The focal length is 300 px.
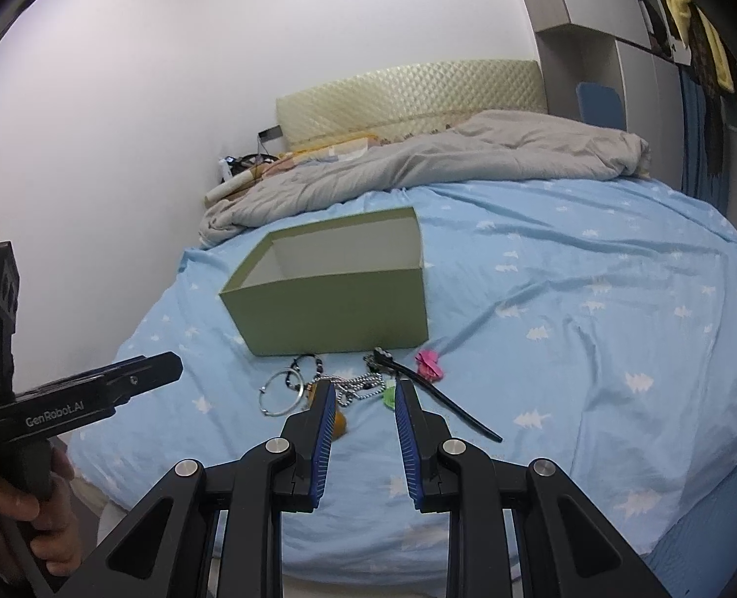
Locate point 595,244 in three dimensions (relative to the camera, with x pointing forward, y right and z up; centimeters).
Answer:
(41.5, 39.9, 10.0)

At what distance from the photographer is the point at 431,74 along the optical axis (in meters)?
1.459

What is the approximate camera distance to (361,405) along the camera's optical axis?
29.4 cm

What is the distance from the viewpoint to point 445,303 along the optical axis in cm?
40.1

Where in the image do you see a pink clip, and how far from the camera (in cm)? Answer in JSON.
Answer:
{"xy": [430, 367], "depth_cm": 30.6}

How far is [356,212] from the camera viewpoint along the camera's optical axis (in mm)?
749

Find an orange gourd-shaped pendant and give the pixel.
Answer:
[339, 423]

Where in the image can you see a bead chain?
(359,386)

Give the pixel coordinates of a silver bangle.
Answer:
[283,399]

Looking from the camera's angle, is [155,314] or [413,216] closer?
[413,216]

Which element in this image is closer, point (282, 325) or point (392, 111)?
point (282, 325)

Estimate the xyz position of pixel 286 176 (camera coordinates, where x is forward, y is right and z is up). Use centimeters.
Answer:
(120.6, -34.9, 53.6)

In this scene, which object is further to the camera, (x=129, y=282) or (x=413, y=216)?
(x=129, y=282)

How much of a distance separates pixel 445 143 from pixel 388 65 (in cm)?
116.3

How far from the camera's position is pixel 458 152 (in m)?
0.790

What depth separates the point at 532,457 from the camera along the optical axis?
8.00 inches

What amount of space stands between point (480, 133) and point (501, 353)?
3.945 feet

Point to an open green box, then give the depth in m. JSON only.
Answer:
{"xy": [334, 313], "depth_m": 0.337}

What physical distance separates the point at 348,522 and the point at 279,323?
0.238 m

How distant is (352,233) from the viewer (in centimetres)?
46.4

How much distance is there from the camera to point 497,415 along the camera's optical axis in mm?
249

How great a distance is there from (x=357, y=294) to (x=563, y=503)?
280mm

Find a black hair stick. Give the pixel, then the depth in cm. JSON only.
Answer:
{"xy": [442, 401], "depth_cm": 27.2}
